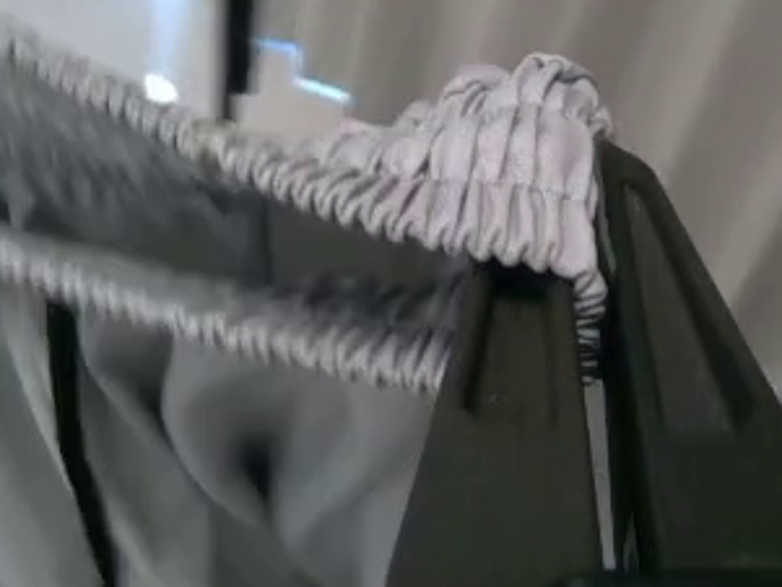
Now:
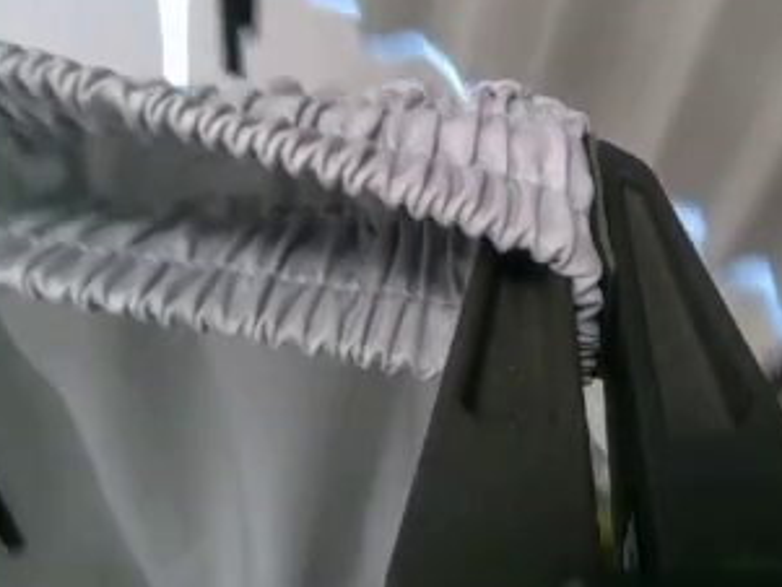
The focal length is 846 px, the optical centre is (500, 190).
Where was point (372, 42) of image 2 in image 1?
[360, 130]
